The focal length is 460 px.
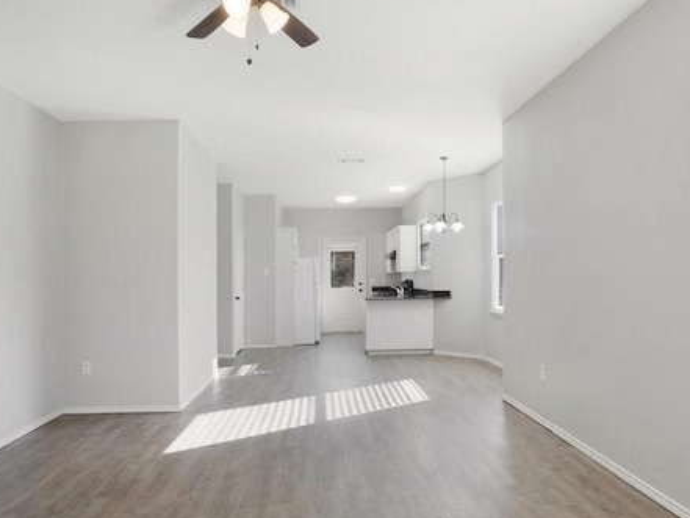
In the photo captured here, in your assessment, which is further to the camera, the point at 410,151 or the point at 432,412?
the point at 410,151

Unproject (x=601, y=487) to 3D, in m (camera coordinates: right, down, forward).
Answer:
(1.44, 1.29, 2.59)

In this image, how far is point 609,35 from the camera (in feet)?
9.48

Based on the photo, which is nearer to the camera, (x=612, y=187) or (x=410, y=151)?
(x=612, y=187)

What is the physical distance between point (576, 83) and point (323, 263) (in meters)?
6.99

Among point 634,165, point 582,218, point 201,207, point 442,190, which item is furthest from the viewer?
point 442,190

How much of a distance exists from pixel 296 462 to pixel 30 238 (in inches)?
109

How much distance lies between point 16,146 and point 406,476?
3751 millimetres

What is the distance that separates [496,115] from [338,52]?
75.0 inches

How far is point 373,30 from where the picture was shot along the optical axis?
2.79m

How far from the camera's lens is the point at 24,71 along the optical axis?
3164 millimetres

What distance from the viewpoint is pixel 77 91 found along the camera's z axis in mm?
3507

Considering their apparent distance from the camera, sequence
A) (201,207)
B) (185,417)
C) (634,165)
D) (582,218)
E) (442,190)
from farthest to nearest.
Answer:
(442,190)
(201,207)
(185,417)
(582,218)
(634,165)

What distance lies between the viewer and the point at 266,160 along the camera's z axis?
5.70 meters

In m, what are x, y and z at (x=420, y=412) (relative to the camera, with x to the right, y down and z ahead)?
(0.66, 1.36, 4.04)

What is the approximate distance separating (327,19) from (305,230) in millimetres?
7133

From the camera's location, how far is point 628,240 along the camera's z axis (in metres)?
2.73

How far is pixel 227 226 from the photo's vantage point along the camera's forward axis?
686 cm

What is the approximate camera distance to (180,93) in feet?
11.8

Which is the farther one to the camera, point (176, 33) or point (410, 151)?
point (410, 151)

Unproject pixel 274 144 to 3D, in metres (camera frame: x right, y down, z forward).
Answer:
(-0.77, -1.23, 5.05)

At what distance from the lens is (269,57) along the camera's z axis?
307cm

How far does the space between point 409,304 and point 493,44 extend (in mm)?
4600
